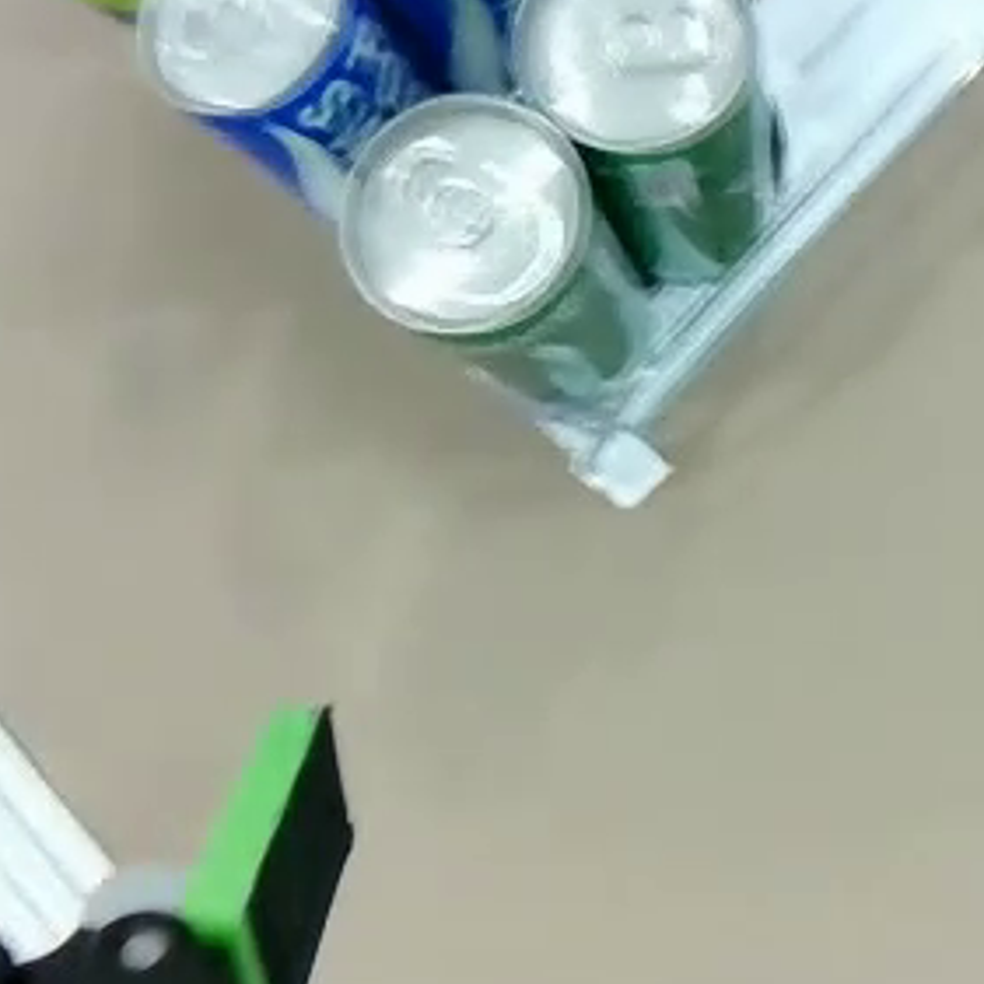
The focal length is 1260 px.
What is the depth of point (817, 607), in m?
0.38
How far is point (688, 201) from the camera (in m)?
0.30
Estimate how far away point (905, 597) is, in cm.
37.6
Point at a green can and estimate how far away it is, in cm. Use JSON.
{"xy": [635, 36], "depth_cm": 25.9}
